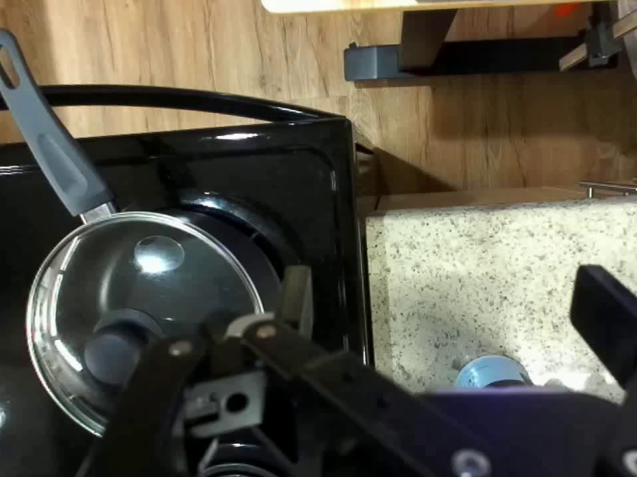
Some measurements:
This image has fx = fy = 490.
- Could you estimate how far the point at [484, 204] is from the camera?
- Approx. 51.1 centimetres
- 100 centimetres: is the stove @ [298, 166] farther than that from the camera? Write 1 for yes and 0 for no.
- 0
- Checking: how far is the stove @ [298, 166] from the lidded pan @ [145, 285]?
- Approx. 17.8 centimetres
